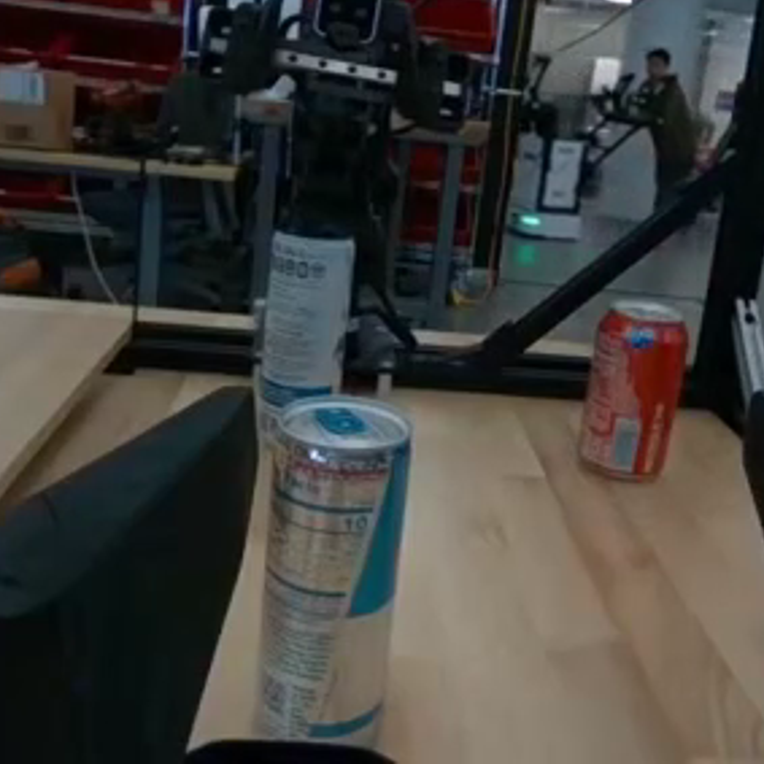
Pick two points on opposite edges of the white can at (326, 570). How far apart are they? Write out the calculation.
True size ≈ 4.9 cm
Endpoints: (267, 567), (396, 574)
Size in pixels = sqrt((396 - 267)^2 + (574 - 567)^2) = 129 px
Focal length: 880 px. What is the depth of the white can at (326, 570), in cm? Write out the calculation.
Distance from the camera = focal length * true size / size in pixels = 880 * 4.9 / 129 = 33.4 cm
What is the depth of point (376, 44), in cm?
58.2
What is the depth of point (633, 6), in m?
4.601
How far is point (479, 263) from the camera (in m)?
3.756
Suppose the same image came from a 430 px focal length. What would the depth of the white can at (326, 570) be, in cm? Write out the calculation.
Distance from the camera = focal length * true size / size in pixels = 430 * 4.9 / 129 = 16.3 cm
